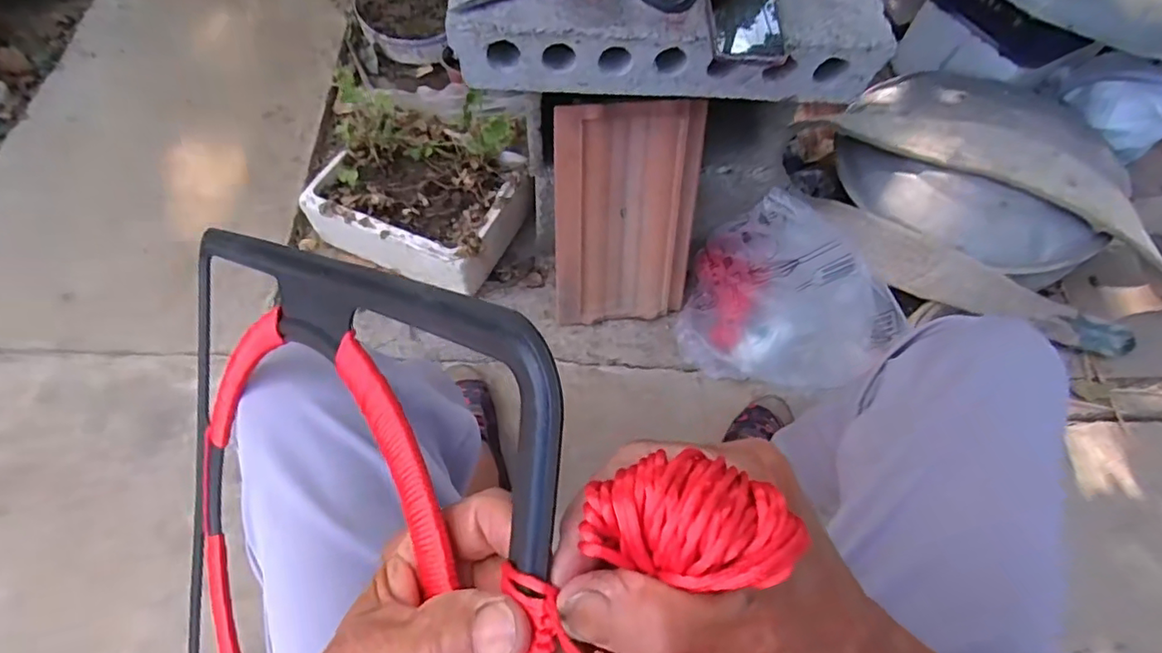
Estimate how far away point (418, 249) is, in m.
0.91
